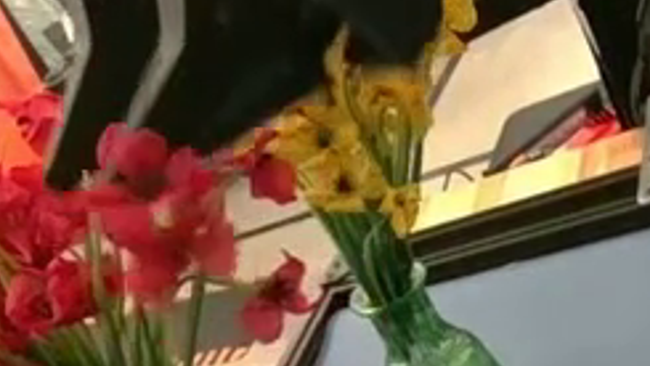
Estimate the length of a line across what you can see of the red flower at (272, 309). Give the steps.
Physical size ~ 2.5 cm
Edges: (250, 332), (304, 277)
Size in the image = sqrt((304 - 250)**2 + (332 - 277)**2) = 77 px
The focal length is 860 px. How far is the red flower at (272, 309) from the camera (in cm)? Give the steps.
Depth = focal length * physical size / size in the image = 860 * 2.5 / 77 = 27.9 cm
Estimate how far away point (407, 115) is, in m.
0.373
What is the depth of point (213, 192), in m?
0.267
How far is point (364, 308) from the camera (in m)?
0.502
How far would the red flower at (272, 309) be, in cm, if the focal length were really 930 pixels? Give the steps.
Depth = focal length * physical size / size in the image = 930 * 2.5 / 77 = 30.2 cm
